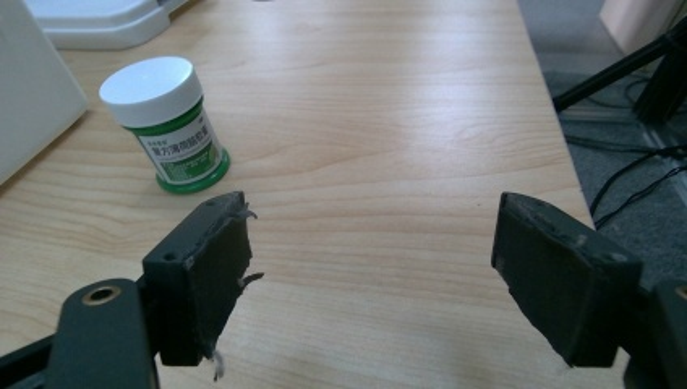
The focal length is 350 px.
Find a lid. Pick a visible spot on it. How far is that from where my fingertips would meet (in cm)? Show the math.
Where the fingertips would meet: at (370, 214), depth ≈ 11.2 cm
Lid: at (151, 91), depth ≈ 14.6 cm
Ahead = object depth − fingertip depth = 14.6 − 11.2 = 3.4 cm
Right of the fingertips ≈ -8.9 cm
Down from the fingertips ≈ -4.9 cm
Straight-line distance = √(ahead² + right² + down²) = √(3.4² + (-8.9)² + (-4.9)²) = 10.7 cm
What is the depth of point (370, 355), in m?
0.116
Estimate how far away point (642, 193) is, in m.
0.913
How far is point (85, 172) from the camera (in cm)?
19.6
